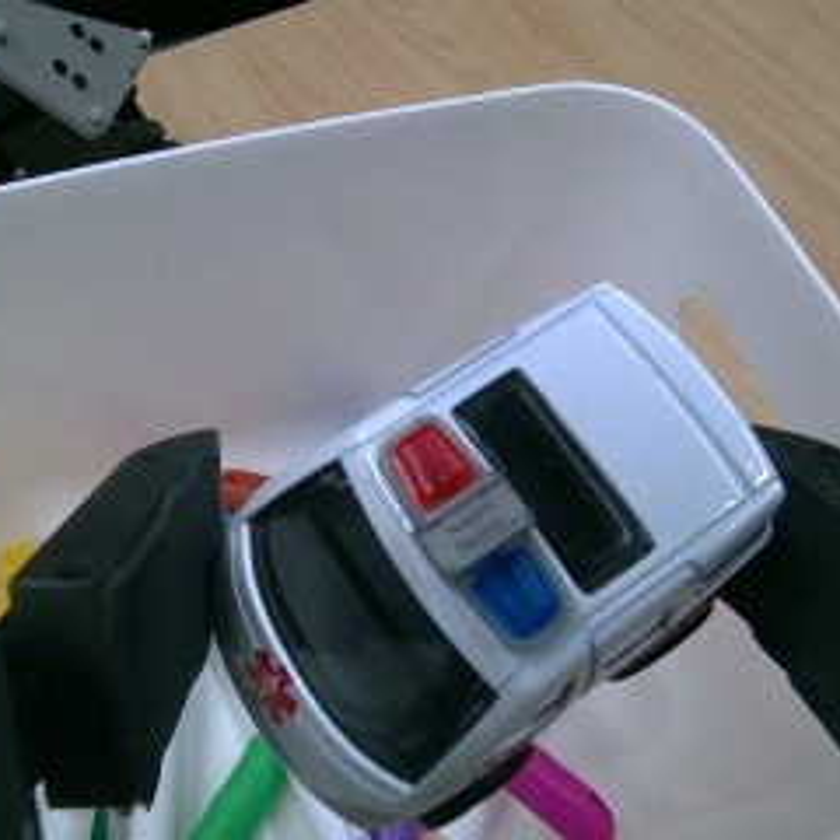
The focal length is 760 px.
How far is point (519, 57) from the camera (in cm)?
44.1
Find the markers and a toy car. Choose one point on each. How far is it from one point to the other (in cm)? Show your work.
Markers: at (243, 796), depth ~ 23.4 cm
Toy car: at (495, 561), depth ~ 7.4 cm
Gap in the image plane ~ 11.9 cm
Depth gap = 23.4 - 7.4 = 16.0 cm
Total distance = sqrt(gap in the image plane**2 + depth gap**2) = sqrt(11.9**2 + 16.0**2) = 19.9 cm
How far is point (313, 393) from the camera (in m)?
0.290
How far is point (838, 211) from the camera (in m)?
0.373
